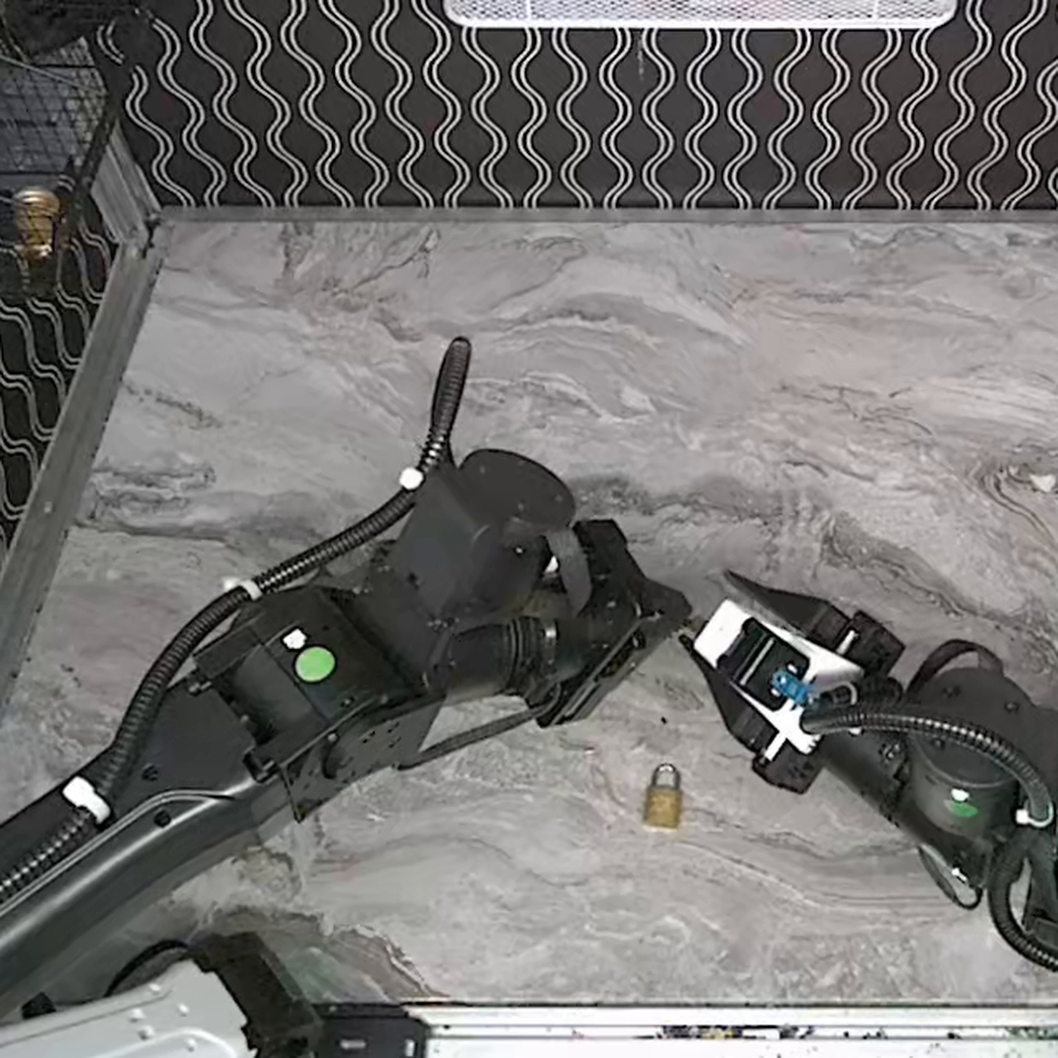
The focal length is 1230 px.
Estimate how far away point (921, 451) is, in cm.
105.7
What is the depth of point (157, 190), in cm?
123.7
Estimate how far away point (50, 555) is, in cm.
101.2
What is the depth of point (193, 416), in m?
1.075
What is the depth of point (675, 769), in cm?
87.7
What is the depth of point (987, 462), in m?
1.045
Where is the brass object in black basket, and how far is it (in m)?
(35, 203), 0.823 m
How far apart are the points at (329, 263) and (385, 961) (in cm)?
63.4
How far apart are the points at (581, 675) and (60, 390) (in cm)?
72.1
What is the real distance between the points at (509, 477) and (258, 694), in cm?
13.9
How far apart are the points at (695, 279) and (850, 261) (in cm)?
15.1
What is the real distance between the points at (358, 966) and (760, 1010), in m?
0.261
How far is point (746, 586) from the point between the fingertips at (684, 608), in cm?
4.7
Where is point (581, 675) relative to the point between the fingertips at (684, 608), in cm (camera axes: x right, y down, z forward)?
-5.5, 1.7, -8.5
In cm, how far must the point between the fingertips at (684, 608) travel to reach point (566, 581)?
10.9
